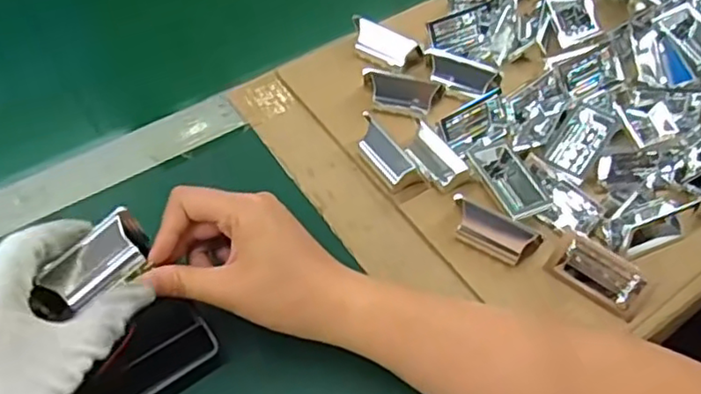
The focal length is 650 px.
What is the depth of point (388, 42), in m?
0.54
